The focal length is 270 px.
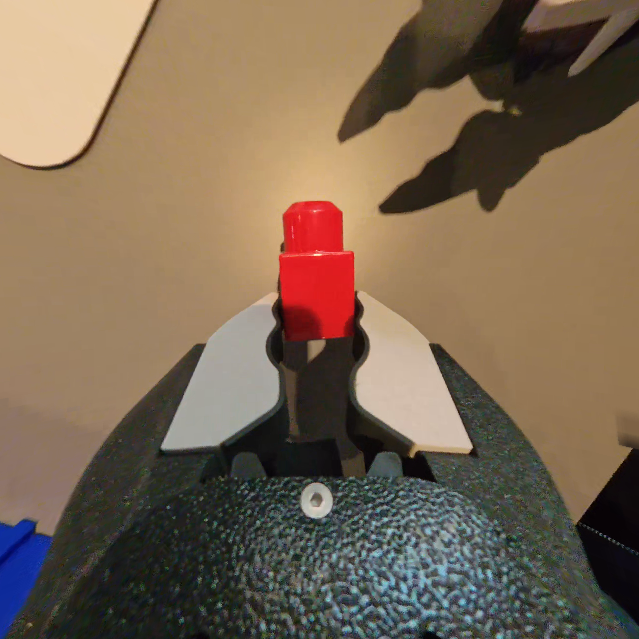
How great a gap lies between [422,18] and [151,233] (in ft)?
0.617

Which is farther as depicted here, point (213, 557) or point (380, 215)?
point (380, 215)

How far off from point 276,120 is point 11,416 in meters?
0.228

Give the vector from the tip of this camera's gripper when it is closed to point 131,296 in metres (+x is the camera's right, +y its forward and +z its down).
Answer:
(-0.106, 0.010, -0.002)

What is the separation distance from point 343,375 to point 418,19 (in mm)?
203

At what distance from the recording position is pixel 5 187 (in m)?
0.139

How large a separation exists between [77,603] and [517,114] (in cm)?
24.9

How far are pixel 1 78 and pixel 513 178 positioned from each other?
0.274 m

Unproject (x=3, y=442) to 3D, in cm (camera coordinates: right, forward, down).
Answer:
(-18.7, 15.8, 7.2)

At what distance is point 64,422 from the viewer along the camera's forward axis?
0.525ft

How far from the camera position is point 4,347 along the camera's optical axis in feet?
0.493

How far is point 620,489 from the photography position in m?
0.236

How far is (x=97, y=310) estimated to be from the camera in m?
0.152

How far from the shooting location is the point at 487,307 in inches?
6.85

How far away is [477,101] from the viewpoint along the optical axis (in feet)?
0.505

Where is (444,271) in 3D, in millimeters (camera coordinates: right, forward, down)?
(78, 168, -30)

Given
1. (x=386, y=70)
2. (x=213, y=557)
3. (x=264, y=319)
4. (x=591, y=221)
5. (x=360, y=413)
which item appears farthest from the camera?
(x=591, y=221)

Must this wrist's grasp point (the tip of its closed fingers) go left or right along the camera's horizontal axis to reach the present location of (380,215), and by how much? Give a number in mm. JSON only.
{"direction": "right", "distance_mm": 37}

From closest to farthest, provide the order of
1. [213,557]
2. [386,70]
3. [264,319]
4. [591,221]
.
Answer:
1. [213,557]
2. [264,319]
3. [386,70]
4. [591,221]

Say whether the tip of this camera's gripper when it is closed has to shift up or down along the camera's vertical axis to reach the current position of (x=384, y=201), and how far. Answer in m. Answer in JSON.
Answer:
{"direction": "up", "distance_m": 0.058}

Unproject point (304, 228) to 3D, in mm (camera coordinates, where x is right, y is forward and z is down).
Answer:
(-6, 110, -37)

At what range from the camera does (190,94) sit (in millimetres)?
140

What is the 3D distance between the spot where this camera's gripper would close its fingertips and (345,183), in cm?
7.0

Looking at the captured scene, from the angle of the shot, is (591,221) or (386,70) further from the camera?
(591,221)

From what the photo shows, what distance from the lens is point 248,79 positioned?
0.142 meters

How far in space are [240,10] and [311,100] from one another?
5.3 cm

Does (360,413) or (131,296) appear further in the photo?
(131,296)
